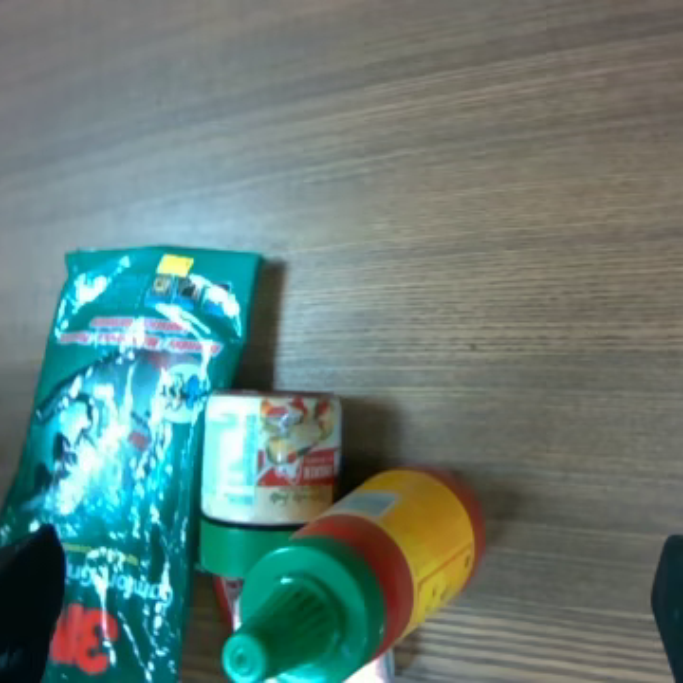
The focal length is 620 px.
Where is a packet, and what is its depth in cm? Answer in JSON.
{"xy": [147, 338], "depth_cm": 34.3}
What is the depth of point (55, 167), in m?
0.427
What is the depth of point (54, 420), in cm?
34.7
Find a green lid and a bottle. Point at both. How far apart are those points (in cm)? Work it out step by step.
Green lid: at (308, 638), depth ≈ 15.7 cm
Bottle: at (340, 590), depth ≈ 17.0 cm
Offset across the image ≈ 1.1 cm
Depth offset = 17.0 − 15.7 = 1.3 cm
Distance = √(offset across the image² + depth offset²) = √(1.1² + 1.3²) = 1.7 cm
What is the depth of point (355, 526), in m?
0.198
